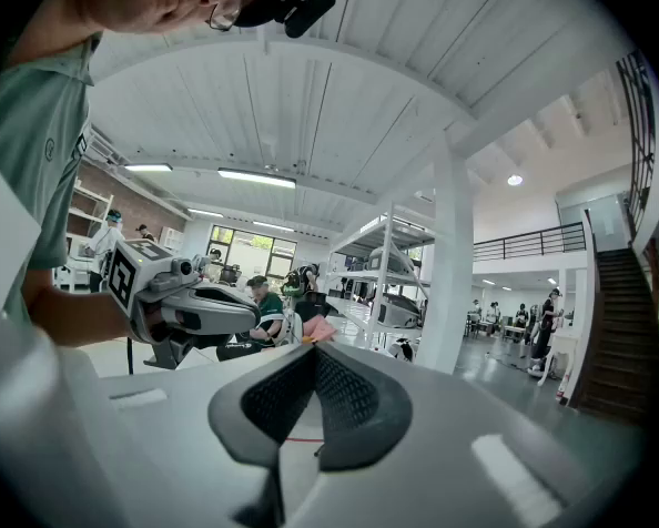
Is the point at [200, 225] farther from the camera than the point at [358, 146], or is it the other way around?
The point at [200, 225]
How far back from the lens is the point at [330, 173]? (Unit: meters)
Approximately 2.37 m
Tell me which of the point at [307, 203] and the point at [362, 158] is more distant from the lens.
The point at [307, 203]
